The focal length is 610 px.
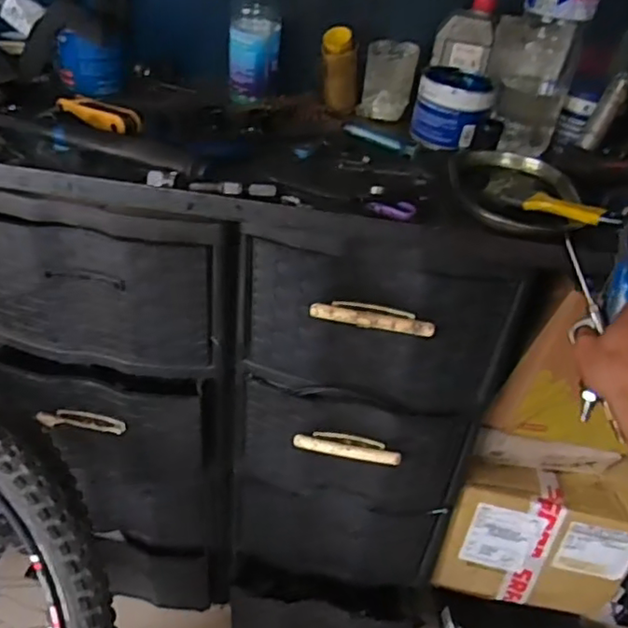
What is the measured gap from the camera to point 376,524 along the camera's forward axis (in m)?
0.927

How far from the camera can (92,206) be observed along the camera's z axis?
673 millimetres

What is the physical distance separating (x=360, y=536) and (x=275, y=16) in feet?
2.566

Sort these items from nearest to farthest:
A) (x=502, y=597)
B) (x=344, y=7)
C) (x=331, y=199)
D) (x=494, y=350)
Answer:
(x=331, y=199) < (x=494, y=350) < (x=344, y=7) < (x=502, y=597)

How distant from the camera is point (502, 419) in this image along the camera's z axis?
869mm

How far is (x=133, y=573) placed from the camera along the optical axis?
116.0cm

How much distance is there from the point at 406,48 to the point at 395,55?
3.0 centimetres

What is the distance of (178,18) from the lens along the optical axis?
0.916 m

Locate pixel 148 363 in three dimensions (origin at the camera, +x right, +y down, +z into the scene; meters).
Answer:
(-0.217, 0.065, 0.802)

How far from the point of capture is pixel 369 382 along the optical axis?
782mm

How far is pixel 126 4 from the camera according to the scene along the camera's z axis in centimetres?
91.1

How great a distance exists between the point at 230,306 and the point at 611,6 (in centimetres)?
68.9

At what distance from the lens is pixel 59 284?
73.6cm

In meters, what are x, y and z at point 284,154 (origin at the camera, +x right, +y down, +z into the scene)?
(-0.037, -0.200, 0.771)

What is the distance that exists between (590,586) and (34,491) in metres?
0.928

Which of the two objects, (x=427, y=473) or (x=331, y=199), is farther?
(x=427, y=473)

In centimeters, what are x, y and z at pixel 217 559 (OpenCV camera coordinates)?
(-16.6, 42.4, 105.3)

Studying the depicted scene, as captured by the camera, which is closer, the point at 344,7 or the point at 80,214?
the point at 80,214

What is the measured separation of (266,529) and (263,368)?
325 mm

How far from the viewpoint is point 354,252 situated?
0.682m

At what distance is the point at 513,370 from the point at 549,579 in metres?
0.523

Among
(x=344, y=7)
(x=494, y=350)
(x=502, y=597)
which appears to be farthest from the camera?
(x=502, y=597)

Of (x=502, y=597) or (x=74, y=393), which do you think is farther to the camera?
(x=502, y=597)
